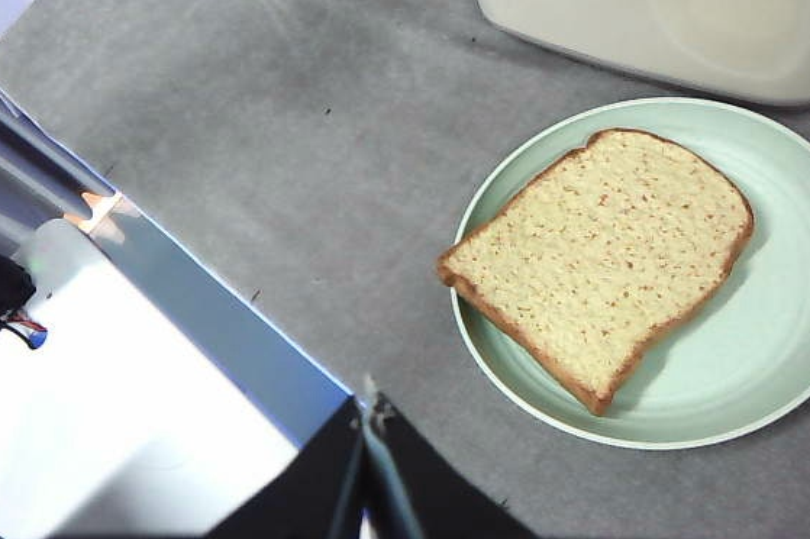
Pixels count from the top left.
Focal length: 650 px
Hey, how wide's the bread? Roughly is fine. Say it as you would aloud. fourteen centimetres
